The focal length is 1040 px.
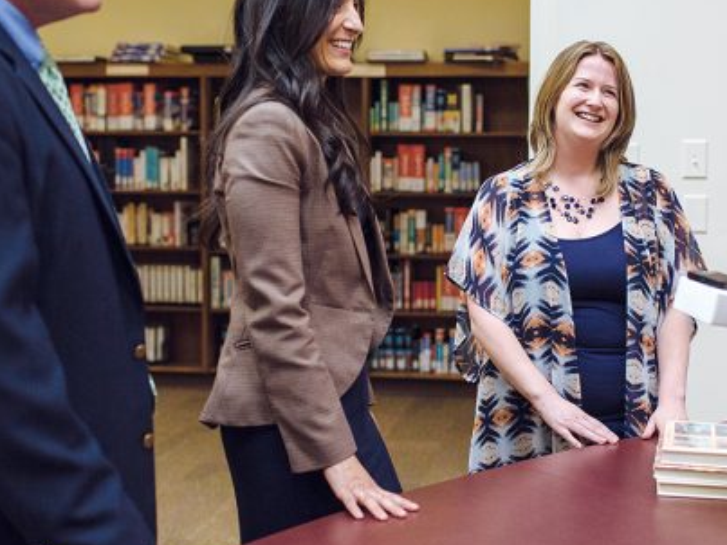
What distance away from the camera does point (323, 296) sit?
1605mm

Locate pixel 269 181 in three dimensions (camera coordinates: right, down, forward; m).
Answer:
(-0.13, -0.13, 1.51)

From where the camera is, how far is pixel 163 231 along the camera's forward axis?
20.9 ft

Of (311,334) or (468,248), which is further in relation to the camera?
(468,248)

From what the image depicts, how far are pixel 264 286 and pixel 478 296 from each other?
2.47 ft

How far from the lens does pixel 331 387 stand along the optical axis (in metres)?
1.52

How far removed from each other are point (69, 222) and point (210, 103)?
513 centimetres

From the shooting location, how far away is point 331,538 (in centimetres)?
138

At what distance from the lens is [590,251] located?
81.8 inches

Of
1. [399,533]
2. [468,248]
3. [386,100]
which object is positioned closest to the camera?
[399,533]

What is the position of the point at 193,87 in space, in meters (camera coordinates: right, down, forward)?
(-1.00, -1.09, 6.25)

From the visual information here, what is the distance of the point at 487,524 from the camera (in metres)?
1.41

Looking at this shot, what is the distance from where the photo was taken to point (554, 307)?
2.08 metres

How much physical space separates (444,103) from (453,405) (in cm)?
169

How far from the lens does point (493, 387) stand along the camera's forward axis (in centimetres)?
216

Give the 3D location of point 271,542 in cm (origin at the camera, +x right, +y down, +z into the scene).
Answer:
(-12, 35, 137)

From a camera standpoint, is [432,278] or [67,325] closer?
[67,325]

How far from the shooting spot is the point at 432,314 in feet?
19.6

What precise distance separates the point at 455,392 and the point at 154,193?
216 centimetres

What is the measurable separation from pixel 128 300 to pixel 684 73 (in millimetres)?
2602

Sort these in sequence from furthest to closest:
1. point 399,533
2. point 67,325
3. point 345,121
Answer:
point 345,121, point 399,533, point 67,325

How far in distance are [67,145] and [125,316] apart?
21cm
